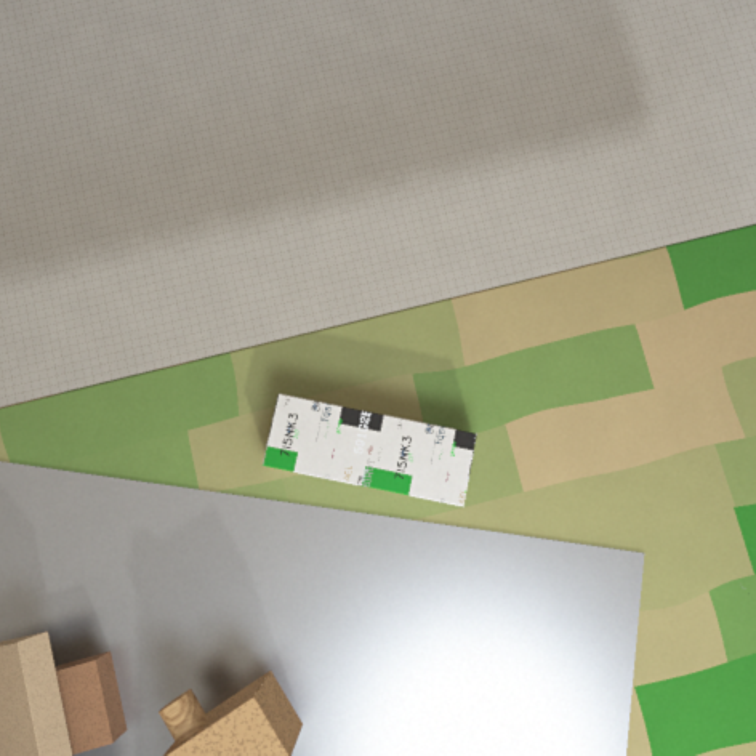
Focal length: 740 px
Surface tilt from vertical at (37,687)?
33 deg
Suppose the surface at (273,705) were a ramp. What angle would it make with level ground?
90 deg
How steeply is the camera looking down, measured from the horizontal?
82 deg
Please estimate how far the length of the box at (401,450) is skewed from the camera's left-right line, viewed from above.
12 deg
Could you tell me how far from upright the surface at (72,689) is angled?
90 deg
